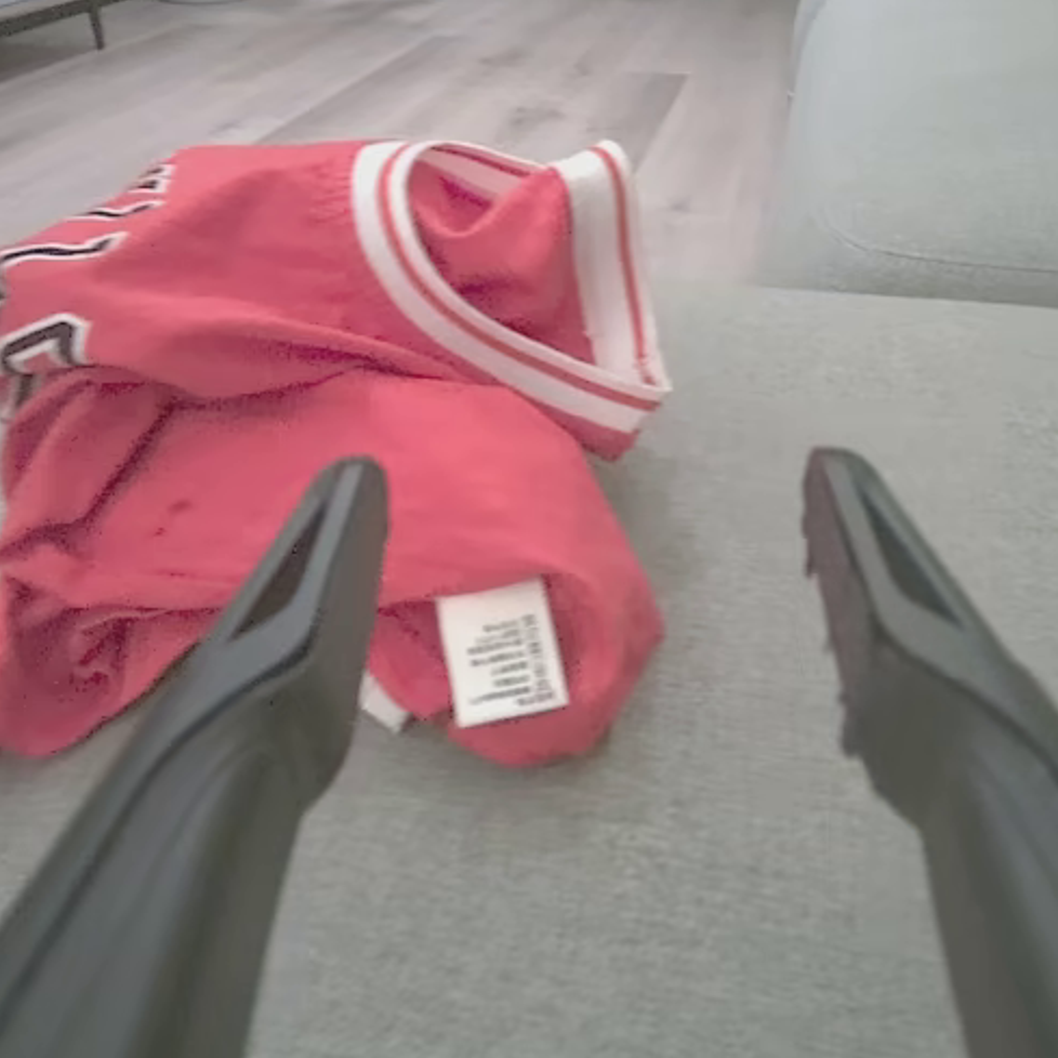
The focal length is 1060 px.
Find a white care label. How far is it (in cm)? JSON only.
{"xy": [505, 665], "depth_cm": 24.5}
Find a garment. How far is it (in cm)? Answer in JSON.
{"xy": [321, 301], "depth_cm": 29.1}
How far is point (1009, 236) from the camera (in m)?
0.65
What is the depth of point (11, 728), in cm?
25.7
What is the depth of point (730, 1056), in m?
0.20
